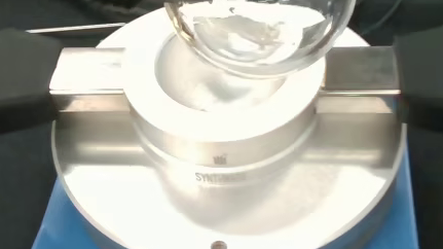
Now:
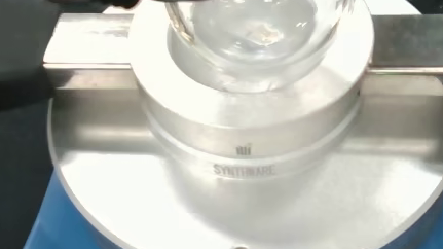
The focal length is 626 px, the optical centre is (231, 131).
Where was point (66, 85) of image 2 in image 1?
[68, 108]
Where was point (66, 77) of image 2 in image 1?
[68, 101]
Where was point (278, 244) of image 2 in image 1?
[250, 237]
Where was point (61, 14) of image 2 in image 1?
[62, 49]
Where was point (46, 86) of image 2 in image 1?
[52, 109]
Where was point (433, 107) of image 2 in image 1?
[377, 123]
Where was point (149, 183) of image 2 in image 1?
[141, 190]
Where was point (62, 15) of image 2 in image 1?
[63, 49]
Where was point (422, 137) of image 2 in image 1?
[369, 148]
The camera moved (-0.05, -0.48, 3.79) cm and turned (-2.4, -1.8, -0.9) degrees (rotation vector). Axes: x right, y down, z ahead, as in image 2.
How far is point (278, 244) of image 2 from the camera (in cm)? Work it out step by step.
Same point in image 1: (250, 237)
Lens distortion: small
Corrected for the turn = (250, 237) rotated by (2.4, 1.8, 0.9) degrees = (268, 211)
Shift in y = 211 - 244 = -33 px
Pixels from centre = 211 - 131 = 80 px
Depth = (focal length * move down - pixels from centre * move ahead) / shift = (626 * (-0.48) - 80 * 3.79) / (-33) = (-300.48 - 303.2) / (-33) = -603.68 / (-33) = 18.3 cm
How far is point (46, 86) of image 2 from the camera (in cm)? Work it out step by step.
Same point in image 1: (52, 109)
Lens distortion: small
Corrected for the turn = (52, 109) rotated by (2.4, 1.8, 0.9) degrees = (73, 80)
Shift in x = 73 - 46 = 27 px
Pixels from centre = 73 - 231 = -158 px
Depth = (focal length * move right - pixels from centre * move ahead) / shift = (626 * (-0.05) - (-158) * 3.79) / 27 = (-31.3 - (-598.82)) / 27 = 567.52 / 27 = 21.0 cm
